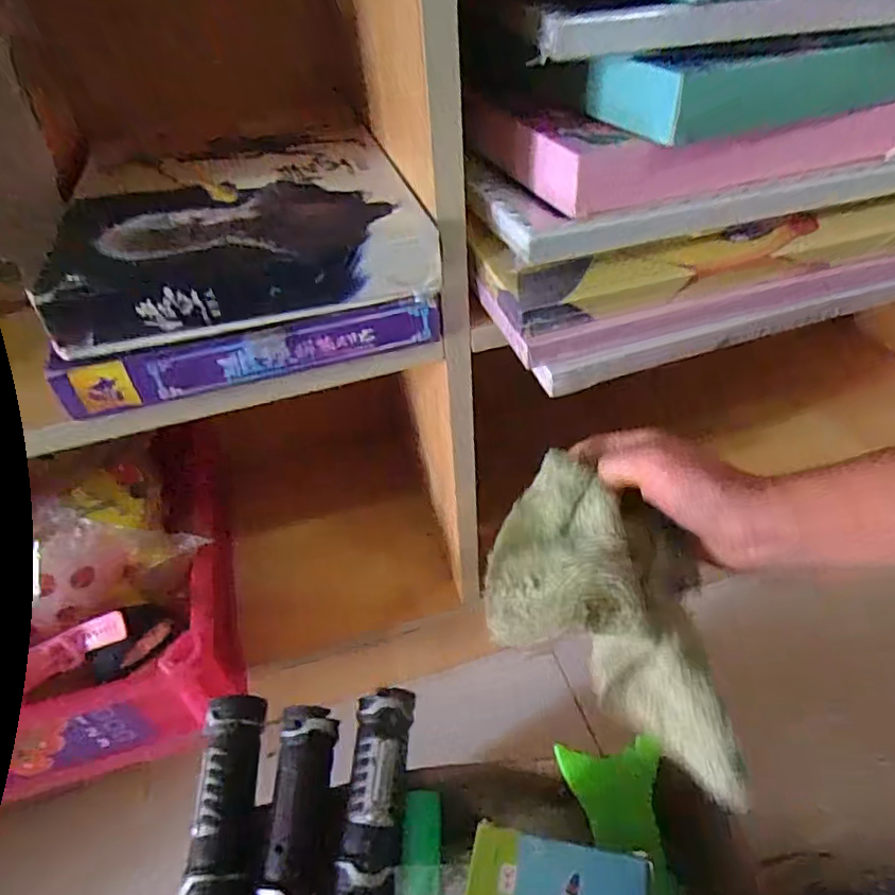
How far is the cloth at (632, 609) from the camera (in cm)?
33.8
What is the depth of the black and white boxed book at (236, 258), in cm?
33.7
